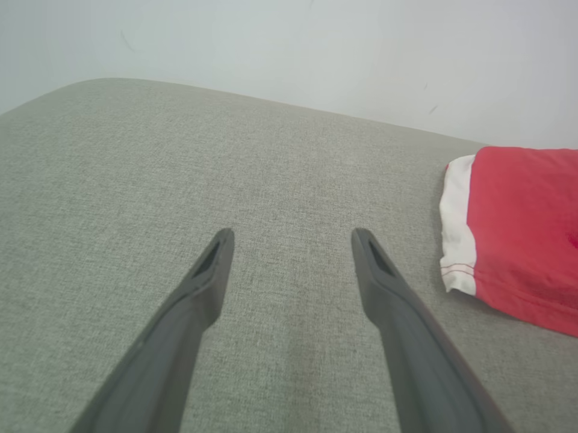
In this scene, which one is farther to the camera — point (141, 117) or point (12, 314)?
point (141, 117)

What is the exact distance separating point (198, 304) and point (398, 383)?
0.05m

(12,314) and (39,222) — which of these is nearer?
(12,314)

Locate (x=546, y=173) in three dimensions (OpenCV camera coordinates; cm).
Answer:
(22.1, -3.7, 24.2)

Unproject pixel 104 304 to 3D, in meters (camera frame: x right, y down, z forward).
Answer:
(-0.098, 0.047, 0.149)

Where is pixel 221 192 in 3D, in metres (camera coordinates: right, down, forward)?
(-0.051, -0.018, 0.221)

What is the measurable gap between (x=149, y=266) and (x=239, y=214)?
68 millimetres

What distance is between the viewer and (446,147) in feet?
1.24

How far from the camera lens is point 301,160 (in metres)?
0.28

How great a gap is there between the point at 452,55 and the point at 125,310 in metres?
0.63

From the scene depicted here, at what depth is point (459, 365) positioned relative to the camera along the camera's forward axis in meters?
0.06

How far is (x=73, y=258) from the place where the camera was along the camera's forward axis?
0.540ft

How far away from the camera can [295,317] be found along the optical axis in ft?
0.52

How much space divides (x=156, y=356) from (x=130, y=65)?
2.100ft

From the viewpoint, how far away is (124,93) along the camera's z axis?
1.153 feet

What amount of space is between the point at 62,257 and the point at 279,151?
0.19m

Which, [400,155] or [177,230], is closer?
[177,230]

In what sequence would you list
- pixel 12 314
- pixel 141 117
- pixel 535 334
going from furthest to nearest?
pixel 141 117, pixel 535 334, pixel 12 314

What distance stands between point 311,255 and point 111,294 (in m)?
0.12

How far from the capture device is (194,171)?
0.24m

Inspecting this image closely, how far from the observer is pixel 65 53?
0.54 metres

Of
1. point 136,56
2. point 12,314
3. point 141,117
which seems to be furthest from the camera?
point 136,56

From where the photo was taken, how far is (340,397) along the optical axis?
13.6 cm
